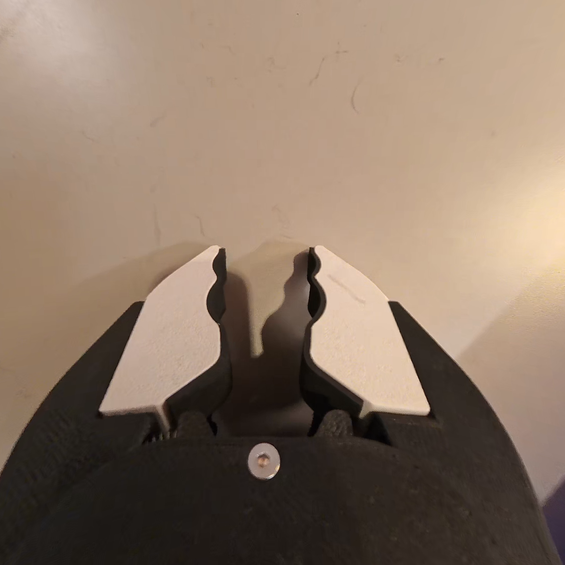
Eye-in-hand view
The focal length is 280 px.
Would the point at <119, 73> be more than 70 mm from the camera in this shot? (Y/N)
Y.

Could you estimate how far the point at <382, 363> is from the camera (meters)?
~0.075 m.

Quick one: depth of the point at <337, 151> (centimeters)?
~15.6 cm.

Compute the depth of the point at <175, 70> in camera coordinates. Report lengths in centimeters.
~15.8 cm.

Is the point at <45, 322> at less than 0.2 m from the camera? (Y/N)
Y.

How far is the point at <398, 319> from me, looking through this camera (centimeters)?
~8.8 cm.

